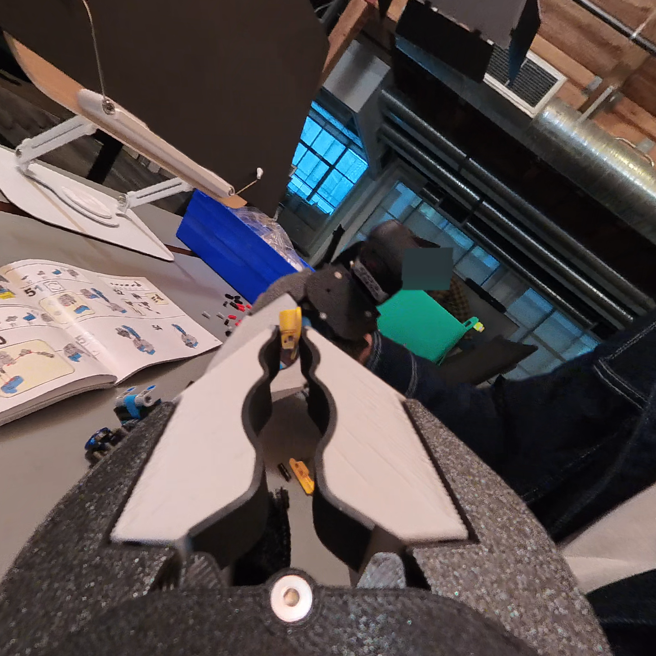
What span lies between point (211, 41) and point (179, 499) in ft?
1.704

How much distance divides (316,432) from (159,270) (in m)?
0.302

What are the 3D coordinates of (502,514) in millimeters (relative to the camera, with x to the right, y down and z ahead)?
(32, 35, 67)

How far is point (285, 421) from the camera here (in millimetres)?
384

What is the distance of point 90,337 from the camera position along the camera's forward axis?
258 millimetres

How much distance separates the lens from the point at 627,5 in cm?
307.9

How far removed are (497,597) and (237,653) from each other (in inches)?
1.55

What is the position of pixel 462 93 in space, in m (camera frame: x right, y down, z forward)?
(1.199, -2.099, 3.684)

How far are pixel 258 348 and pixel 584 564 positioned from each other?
30.3cm

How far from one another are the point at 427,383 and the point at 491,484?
0.341 meters

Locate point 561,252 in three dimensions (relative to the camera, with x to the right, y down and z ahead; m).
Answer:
(2.973, -0.913, 5.088)

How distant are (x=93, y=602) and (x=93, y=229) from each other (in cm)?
48.8

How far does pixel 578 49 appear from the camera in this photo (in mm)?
3593

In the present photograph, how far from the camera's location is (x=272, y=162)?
1.970 ft

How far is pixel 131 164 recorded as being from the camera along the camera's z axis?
3.839 m

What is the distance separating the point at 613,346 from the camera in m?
0.381

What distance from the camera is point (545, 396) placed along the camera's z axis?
16.02 inches

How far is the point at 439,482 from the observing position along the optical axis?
72 millimetres
